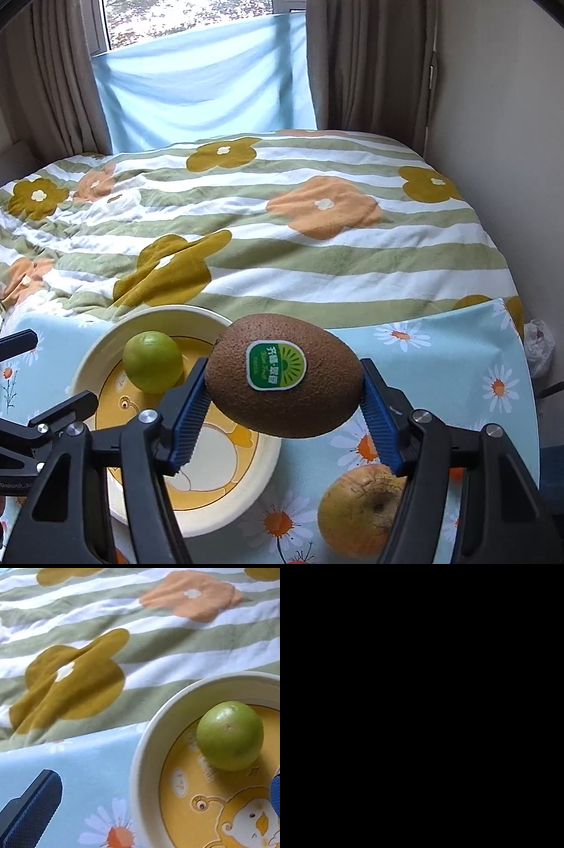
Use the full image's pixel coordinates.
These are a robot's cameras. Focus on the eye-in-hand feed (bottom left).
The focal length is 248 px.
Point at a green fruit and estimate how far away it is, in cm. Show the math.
Position in the image: (229, 736)
Edges: (219, 770), (239, 701)
Span in pixels = √((239 − 219)² + (770 − 701)²) = 72 px
Physical span ≈ 5.1 cm
Distance from the camera = focal length × physical span / span in pixels = 248 × 5.1 / 72 = 17.6 cm
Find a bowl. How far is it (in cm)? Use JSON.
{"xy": [153, 733], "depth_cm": 18.0}
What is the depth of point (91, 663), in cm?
46.9
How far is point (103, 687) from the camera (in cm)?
45.6
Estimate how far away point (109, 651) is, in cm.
48.6
